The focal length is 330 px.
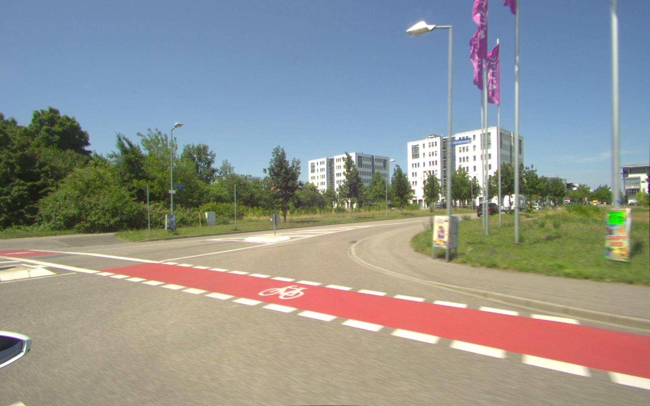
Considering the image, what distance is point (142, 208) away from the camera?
26.3m

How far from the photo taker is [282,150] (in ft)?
97.4

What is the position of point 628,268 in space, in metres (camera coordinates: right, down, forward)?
(6.80, 1.27, 7.45)

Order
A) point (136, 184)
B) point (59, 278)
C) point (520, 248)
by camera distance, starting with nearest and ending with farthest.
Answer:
1. point (59, 278)
2. point (520, 248)
3. point (136, 184)

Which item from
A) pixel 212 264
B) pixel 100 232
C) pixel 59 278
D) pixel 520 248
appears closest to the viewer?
pixel 59 278

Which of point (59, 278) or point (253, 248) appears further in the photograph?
point (253, 248)

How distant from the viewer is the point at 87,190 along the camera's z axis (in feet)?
84.7

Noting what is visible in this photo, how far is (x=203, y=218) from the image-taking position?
2953 centimetres

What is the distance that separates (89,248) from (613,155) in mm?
18771

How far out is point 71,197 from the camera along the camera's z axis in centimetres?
2440

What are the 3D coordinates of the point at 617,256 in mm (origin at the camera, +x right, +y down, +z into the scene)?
(7023, 1090, 7985)

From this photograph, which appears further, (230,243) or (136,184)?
(136,184)

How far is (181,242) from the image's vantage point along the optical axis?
15970 millimetres

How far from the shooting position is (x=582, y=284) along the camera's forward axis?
6.31 m

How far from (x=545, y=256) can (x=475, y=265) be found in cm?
279

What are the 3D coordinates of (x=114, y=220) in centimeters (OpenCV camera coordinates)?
(-1526, 75, 2403)

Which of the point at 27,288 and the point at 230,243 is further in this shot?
the point at 230,243

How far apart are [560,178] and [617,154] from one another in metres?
70.2

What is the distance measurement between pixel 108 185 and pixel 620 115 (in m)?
32.2

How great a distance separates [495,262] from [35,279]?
423 inches

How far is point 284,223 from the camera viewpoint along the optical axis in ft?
97.6

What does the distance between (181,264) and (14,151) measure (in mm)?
27004

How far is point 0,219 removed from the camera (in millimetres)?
25930
